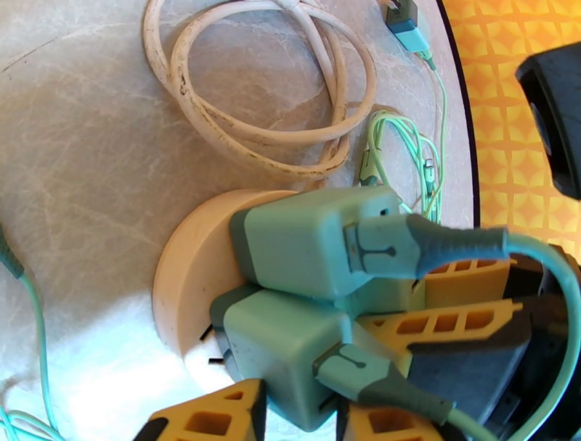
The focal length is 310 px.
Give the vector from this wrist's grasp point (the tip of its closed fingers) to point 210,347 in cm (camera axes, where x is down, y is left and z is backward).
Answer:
(-0.6, 3.2, -1.4)

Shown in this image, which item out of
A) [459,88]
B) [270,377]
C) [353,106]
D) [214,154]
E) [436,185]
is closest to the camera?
[270,377]

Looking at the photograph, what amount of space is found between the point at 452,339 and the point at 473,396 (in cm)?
1.9

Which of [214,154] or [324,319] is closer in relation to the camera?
[324,319]

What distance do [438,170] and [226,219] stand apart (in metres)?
0.267

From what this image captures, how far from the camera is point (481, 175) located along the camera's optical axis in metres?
0.458

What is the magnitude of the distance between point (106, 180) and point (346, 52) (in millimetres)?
172

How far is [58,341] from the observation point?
3.46 inches

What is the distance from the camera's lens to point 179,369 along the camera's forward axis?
0.418 feet

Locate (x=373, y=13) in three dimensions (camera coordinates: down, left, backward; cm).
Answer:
(-18.9, -7.0, -20.3)

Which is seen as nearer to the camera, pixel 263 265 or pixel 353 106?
pixel 263 265

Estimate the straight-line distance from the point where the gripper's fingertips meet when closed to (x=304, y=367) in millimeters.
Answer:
21

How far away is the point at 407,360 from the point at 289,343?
35mm

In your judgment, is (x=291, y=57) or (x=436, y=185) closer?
(x=291, y=57)

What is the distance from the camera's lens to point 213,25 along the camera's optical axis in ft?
0.386

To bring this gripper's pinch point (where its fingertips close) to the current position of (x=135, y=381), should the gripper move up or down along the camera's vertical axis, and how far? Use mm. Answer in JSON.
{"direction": "down", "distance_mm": 20}

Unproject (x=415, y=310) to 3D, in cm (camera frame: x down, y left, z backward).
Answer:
(3.1, -4.8, -11.0)

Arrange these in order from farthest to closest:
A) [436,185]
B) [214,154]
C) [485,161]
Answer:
1. [485,161]
2. [436,185]
3. [214,154]

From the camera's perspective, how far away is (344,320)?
0.084 metres

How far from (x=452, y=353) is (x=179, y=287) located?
0.087m

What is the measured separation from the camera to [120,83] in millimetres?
96

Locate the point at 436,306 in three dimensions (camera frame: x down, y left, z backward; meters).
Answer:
(0.032, -0.063, -0.120)

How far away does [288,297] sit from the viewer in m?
0.095

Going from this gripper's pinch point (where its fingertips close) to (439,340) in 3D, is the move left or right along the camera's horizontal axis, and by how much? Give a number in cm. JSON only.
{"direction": "right", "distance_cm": 4.0}

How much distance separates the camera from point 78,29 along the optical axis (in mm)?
76

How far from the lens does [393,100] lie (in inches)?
8.90
